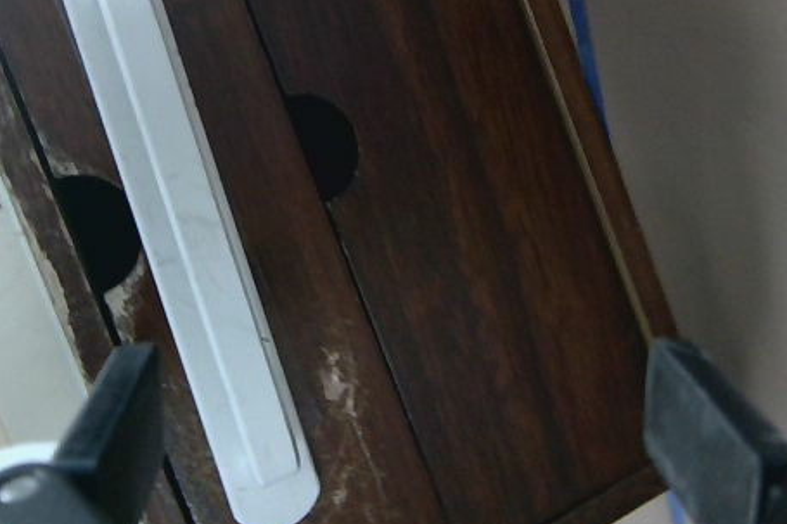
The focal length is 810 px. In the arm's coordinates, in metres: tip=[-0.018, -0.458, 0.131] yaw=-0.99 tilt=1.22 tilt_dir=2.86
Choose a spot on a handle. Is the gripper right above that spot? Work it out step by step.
Handle: at (184, 253)
Spot straight below the gripper: right of the picture
Offset right in the picture ≈ -0.075 m
Offset up in the picture ≈ -0.050 m
Picture right, in the arm's axes = (cos(yaw), sin(yaw)) = (cos(-0.99), sin(-0.99)) = (0.549, -0.836)
Picture up, in the arm's axes = (-sin(yaw), cos(yaw)) = (0.836, 0.549)
Move = offset right × picture right + offset up × picture up = -0.075 × (0.549, -0.836) + (-0.050) × (0.836, 0.549) = (-0.083, 0.035) m
Target = tip + move = (-0.018, -0.458) + (-0.083, 0.035) = (-0.101, -0.423) m
Distance to move = √((-0.083)² + 0.035²) = 0.090 m
Lined up (within 0.02 m)? 0.090 ≥ 0.02, so no
